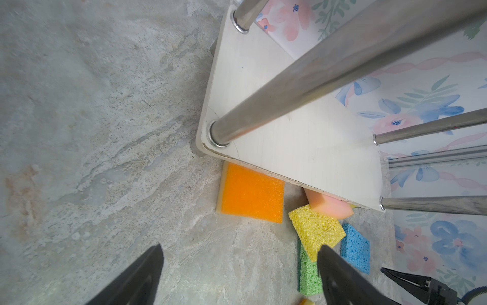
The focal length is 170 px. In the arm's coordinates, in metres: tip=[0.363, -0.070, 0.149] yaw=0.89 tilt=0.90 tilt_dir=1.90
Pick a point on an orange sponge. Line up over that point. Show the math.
Orange sponge: pixel (251, 194)
Going straight down, the gripper lands at: (173, 228)
Gap right in the picture ≈ 0.104 m
Gap up in the picture ≈ 0.040 m
Picture right, in the arm's axes = (cos(yaw), sin(yaw)) = (cos(0.89), sin(0.89)) = (0.629, 0.777)
Picture up, in the arm's axes = (-sin(yaw), cos(yaw)) = (-0.777, 0.629)
Move = gap right × picture right + gap up × picture up = 0.104 × (0.629, 0.777) + 0.040 × (-0.777, 0.629) = (0.034, 0.106) m
Target = tip + move = (0.363, -0.070) + (0.034, 0.106) = (0.397, 0.036) m
Distance to move = √(0.034² + 0.106²) = 0.111 m
Already lined up (within 0.02 m)? 0.111 ≥ 0.02, so no
